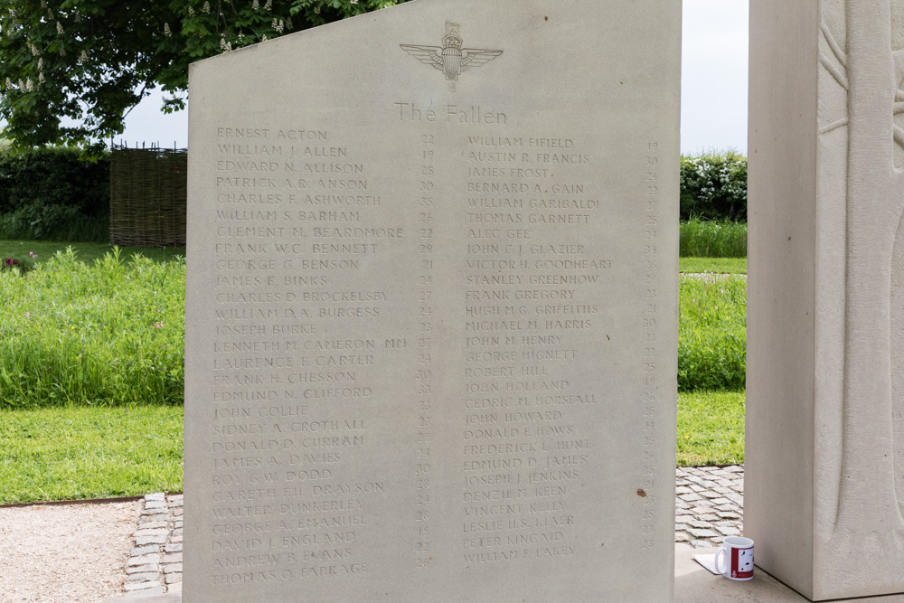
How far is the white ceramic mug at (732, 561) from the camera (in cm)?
402.7
